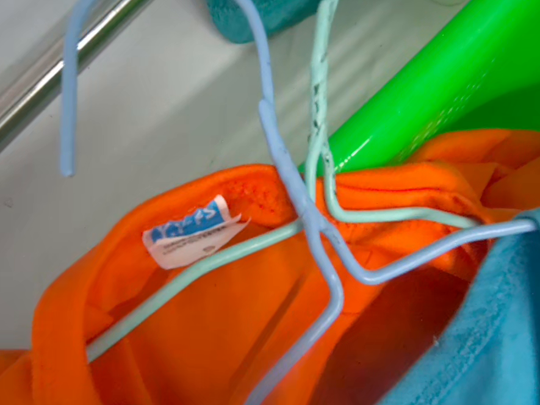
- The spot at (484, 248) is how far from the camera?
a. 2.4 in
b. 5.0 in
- b
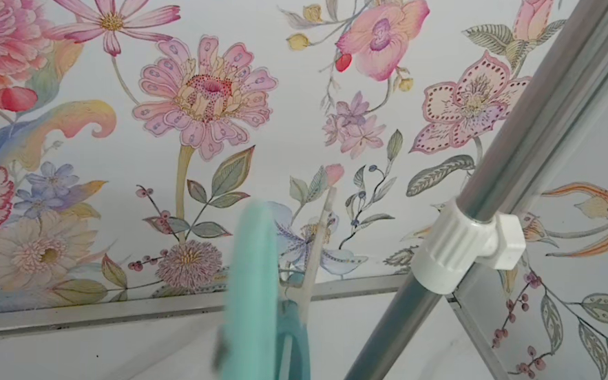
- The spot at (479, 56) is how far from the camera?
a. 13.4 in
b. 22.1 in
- b
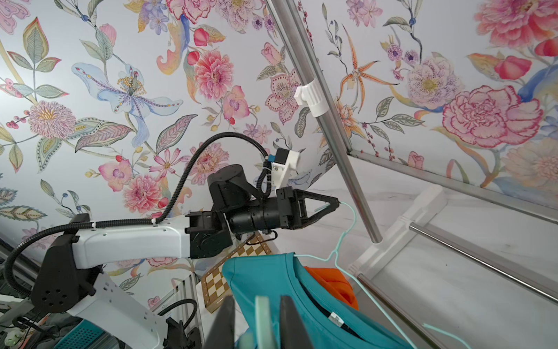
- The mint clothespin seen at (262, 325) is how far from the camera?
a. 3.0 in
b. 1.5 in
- a
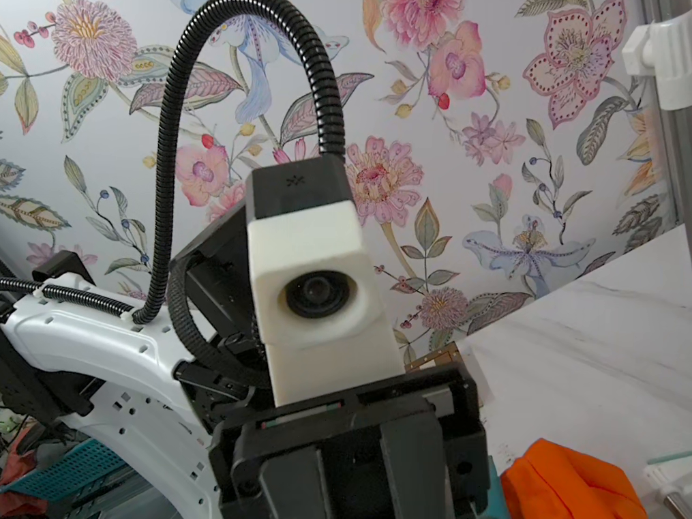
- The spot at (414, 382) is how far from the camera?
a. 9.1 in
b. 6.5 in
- b
